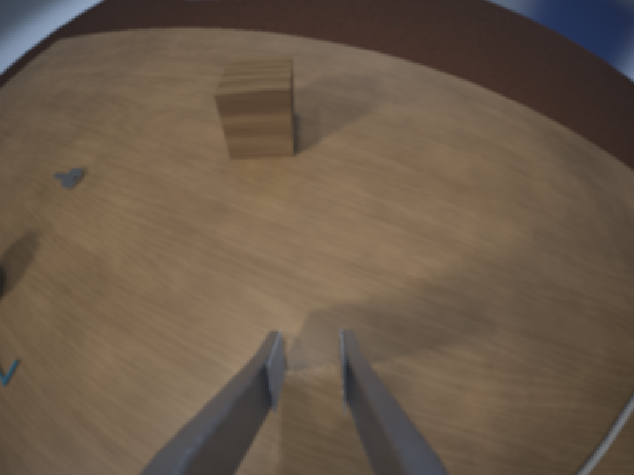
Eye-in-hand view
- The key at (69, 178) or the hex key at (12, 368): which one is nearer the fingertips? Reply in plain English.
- The answer is the hex key.
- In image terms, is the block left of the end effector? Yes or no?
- Yes
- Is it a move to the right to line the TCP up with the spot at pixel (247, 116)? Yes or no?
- No
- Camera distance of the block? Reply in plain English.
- It's 16.7 cm away.
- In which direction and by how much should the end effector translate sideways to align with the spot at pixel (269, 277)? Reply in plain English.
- Something like 2.3 cm left.
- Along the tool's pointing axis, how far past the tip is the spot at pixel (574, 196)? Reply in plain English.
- 8.5 cm in the pointing direction.
